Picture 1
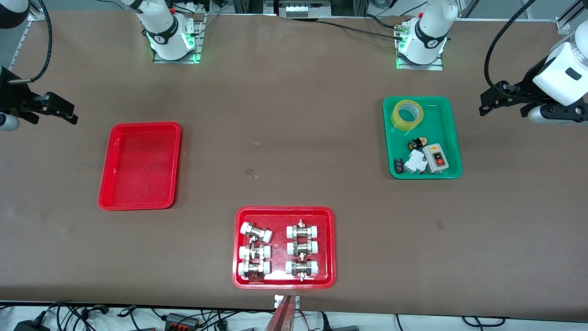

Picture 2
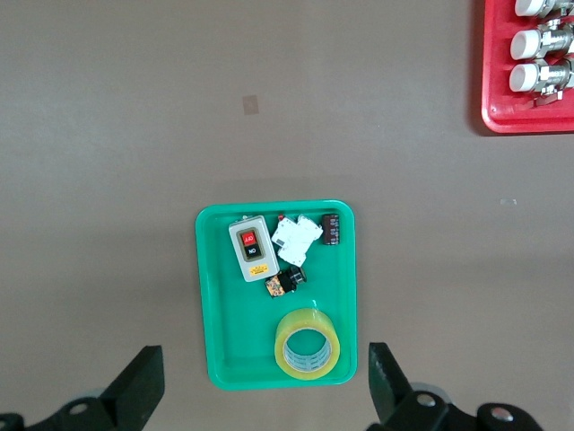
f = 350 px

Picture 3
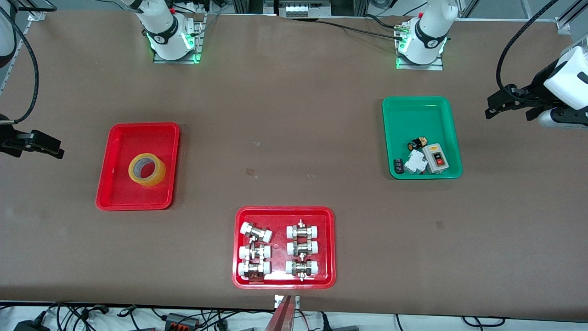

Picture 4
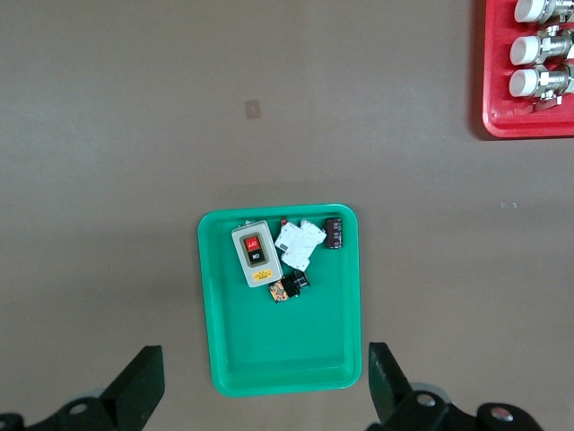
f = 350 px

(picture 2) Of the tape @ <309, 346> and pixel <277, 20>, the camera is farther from the tape @ <309, 346>.
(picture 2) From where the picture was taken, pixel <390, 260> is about 61.5 cm away.
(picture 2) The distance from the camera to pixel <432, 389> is 65.7 cm.
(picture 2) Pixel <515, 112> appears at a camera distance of 57.6 cm.
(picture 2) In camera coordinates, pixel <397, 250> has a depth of 61.2 cm.
